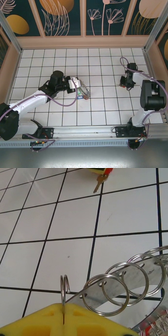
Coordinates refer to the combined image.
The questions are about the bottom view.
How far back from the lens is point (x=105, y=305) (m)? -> 0.266
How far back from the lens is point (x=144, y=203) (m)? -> 0.326
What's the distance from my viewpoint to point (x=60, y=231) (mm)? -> 365
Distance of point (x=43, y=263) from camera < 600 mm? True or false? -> true
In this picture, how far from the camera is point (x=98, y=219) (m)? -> 0.347
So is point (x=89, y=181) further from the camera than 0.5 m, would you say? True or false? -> false
